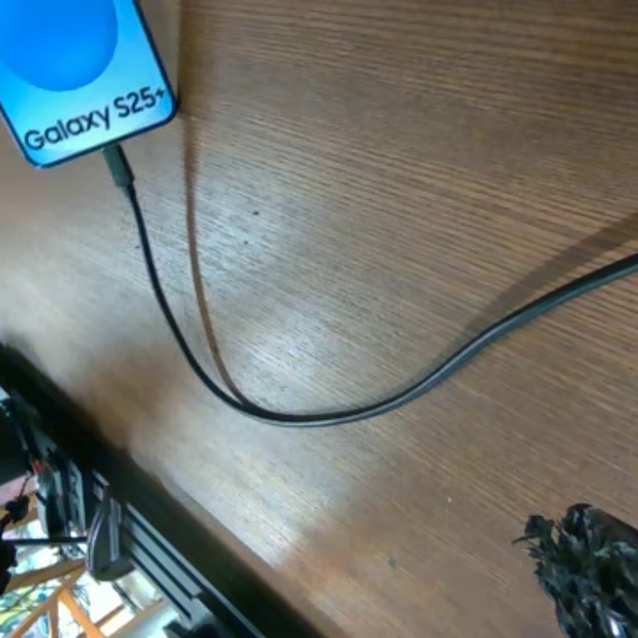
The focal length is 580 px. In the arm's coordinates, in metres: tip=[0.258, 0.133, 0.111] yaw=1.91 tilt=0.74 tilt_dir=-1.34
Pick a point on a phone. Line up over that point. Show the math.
Phone: at (62, 52)
Where the gripper would land: (554, 326)
Gap right in the picture: about -0.208 m
Gap up in the picture: about 0.087 m
Picture right, in the arm's axes = (cos(yaw), sin(yaw)) = (cos(1.91), sin(1.91)) = (-0.333, 0.943)
Picture up, in the arm's axes = (-sin(yaw), cos(yaw)) = (-0.943, -0.333)
Move = gap right * picture right + gap up * picture up = -0.208 * (-0.333, 0.943) + 0.087 * (-0.943, -0.333) = (-0.013, -0.225) m
New position = tip + move = (0.258, 0.133) + (-0.013, -0.225) = (0.245, -0.092) m
Length of the move = sqrt((-0.013)^2 + (-0.225)^2) = 0.225 m
Lined up already (within 0.02 m)? 0.225 >= 0.02, so no
